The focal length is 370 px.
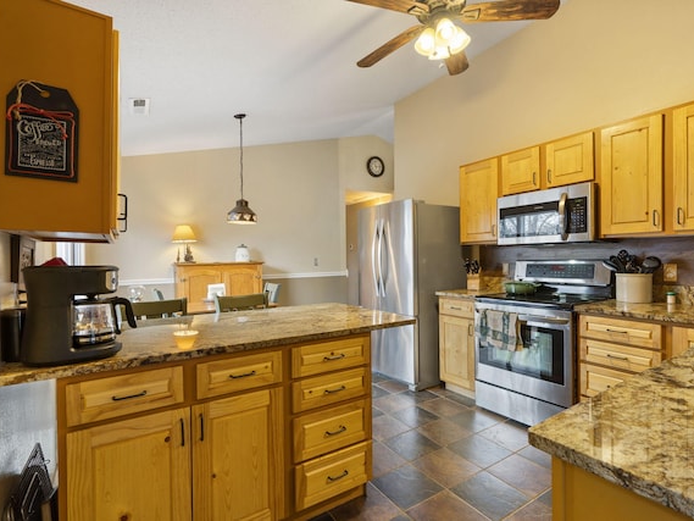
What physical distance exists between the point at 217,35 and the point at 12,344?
2.37 metres

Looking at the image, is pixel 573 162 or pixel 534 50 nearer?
pixel 573 162

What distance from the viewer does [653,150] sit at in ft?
7.39

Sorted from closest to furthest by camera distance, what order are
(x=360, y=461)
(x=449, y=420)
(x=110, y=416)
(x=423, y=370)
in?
1. (x=110, y=416)
2. (x=360, y=461)
3. (x=449, y=420)
4. (x=423, y=370)

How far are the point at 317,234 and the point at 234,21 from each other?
411cm

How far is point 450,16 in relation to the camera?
2.05 metres

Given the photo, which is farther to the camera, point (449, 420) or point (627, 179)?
point (449, 420)

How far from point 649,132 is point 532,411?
2021mm

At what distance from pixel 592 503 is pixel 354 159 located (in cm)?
637

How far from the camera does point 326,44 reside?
10.2 ft

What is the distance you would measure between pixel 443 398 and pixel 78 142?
3164mm

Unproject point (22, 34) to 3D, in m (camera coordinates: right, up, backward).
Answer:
(-1.00, 0.70, -1.18)

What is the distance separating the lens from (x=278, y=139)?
240 inches

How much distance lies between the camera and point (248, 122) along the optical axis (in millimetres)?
4873

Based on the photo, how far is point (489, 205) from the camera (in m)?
3.31

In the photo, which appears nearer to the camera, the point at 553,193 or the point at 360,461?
the point at 360,461

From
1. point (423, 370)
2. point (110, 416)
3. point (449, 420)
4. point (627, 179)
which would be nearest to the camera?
point (110, 416)

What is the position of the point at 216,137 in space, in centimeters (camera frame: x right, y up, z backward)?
(-186, 176, -537)

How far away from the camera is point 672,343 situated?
1990 mm

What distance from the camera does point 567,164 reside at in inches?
107

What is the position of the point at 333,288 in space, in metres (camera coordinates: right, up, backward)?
(-0.23, -0.50, -6.59)

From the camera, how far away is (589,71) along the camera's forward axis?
2.89m

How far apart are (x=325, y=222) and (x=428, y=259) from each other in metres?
3.22
